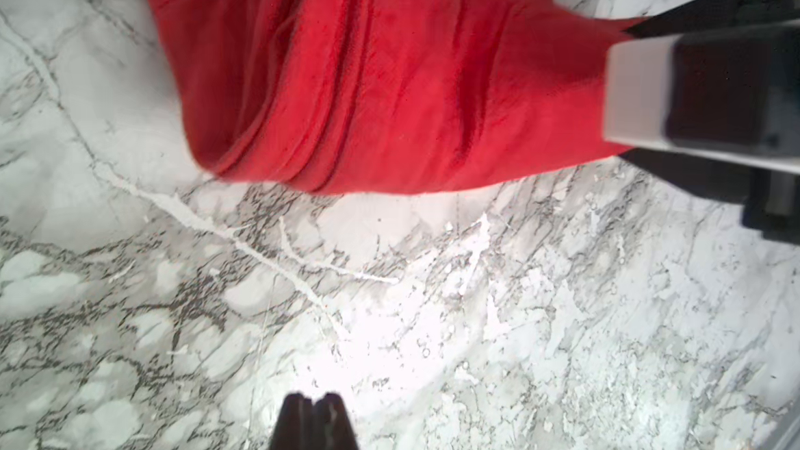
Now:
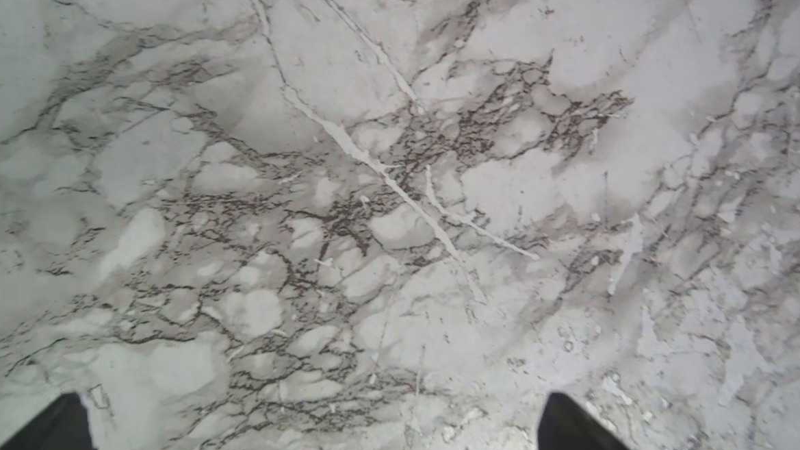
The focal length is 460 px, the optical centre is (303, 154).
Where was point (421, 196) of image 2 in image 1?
[277, 252]
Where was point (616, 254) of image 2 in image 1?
[467, 256]
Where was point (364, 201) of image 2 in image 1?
[214, 274]
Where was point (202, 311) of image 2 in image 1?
[43, 447]
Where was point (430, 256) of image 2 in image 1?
[291, 311]
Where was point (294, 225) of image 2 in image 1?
[137, 323]
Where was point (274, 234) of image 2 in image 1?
[114, 339]
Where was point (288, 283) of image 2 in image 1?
[141, 385]
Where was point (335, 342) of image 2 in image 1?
[203, 425]
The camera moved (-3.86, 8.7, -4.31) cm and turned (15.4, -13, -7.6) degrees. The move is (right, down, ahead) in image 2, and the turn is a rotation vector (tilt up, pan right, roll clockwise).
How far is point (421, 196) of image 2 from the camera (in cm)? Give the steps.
In image 1: (277, 252)
Lens distortion: small
With the camera's turn undone = (277, 252) rotated by (-15.4, 13, 7.6) degrees = (362, 397)
Shift in y = 397 - 196 = 201 px
Pixels from centre = 397 - 154 = 243 px
Depth = (focal length · move down - pixels from centre · move ahead) / shift = (460 · 8.7 - 243 · (-4.31)) / 201 = (4002 - (-1047.33)) / 201 = 5049.33 / 201 = 25.1 cm
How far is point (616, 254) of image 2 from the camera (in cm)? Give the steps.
In image 1: (467, 256)
Lens distortion: small
With the camera's turn undone = (467, 256) rotated by (-15.4, 13, 7.6) degrees = (598, 456)
Shift in y = 456 - 254 = 202 px
Pixels from centre = 456 - 154 = 302 px
Depth = (focal length · move down - pixels from centre · move ahead) / shift = (460 · 8.7 - 302 · (-4.31)) / 202 = (4002 - (-1301.62)) / 202 = 5303.62 / 202 = 26.3 cm
